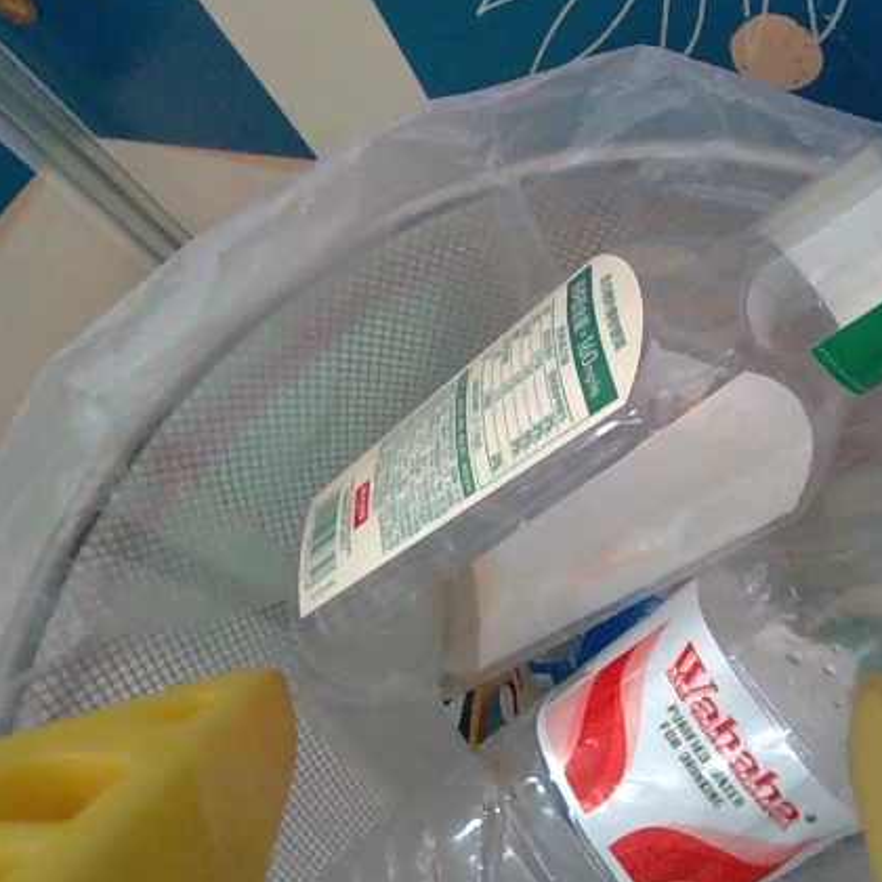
Of the two sideways gaps around the bottle at pixel (x=654, y=421), is the gap to the left border the smaller one?
No.
A puck slides from the bottle at pixel (x=654, y=421) horizontally toward the right border of the image. Will it go over the image's central vertical line?
No.
